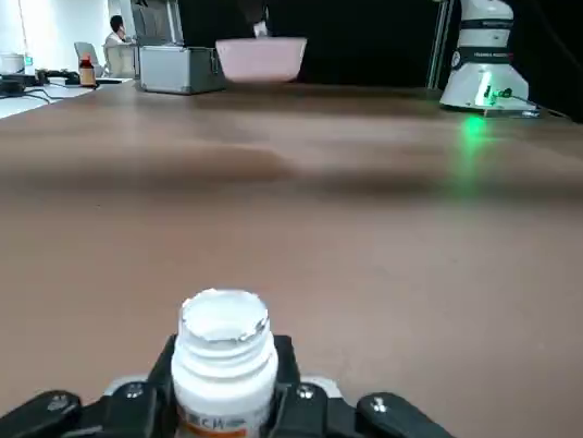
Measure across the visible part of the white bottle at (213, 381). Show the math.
Actual span ≈ 2.9 cm
Endpoints: (173, 381), (275, 381)
Span in pixels = 275 - 173 = 102 px
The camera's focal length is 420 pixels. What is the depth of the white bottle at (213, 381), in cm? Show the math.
Distance from the camera = focal length · actual span / span in pixels = 420 · 2.9 / 102 = 11.9 cm
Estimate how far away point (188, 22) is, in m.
1.574
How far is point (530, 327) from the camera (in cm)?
21.6
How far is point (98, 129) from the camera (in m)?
0.656
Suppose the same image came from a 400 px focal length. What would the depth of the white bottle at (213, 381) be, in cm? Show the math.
Distance from the camera = focal length · actual span / span in pixels = 400 · 2.9 / 102 = 11.4 cm
